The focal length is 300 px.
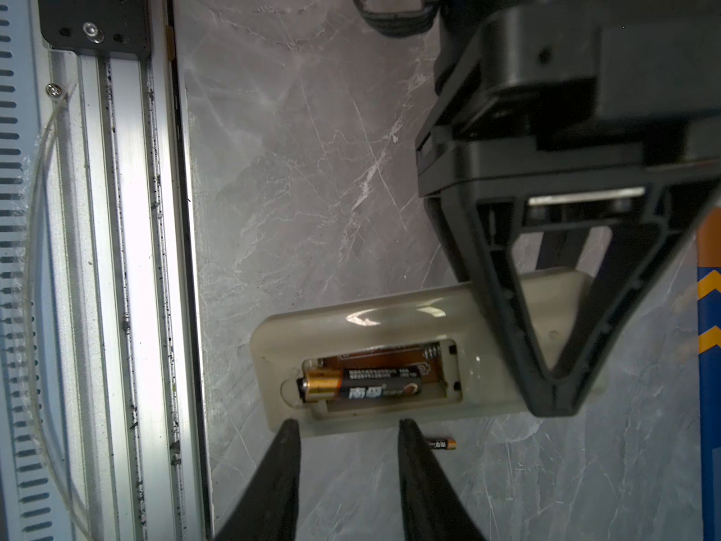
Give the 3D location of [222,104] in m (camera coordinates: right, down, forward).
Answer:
(-0.124, -0.139, 0.265)

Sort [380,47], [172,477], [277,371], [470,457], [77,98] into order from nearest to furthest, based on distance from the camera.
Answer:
[277,371]
[77,98]
[172,477]
[380,47]
[470,457]

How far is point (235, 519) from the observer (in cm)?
6.1

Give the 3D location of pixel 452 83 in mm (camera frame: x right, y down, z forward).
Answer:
(24, -46, 79)

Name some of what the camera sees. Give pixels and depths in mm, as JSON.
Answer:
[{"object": "aluminium rail", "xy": [129, 235], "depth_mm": 249}, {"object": "remote control", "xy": [377, 318], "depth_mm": 110}, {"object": "batteries", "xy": [363, 387], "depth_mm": 112}]

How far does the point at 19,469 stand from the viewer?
0.754 feet

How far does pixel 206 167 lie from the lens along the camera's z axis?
0.263m

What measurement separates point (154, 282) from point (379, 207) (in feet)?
0.707

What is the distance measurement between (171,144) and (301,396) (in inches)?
9.68

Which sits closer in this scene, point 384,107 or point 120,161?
point 120,161

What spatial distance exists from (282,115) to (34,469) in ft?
1.104

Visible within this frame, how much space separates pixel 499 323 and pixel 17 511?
368mm

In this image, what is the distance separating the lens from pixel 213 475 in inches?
10.78

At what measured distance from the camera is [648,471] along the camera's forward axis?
45.9cm

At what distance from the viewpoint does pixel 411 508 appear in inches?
3.07

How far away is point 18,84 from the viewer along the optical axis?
0.220 meters

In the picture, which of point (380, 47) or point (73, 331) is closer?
point (73, 331)

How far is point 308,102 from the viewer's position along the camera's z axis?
28.8cm
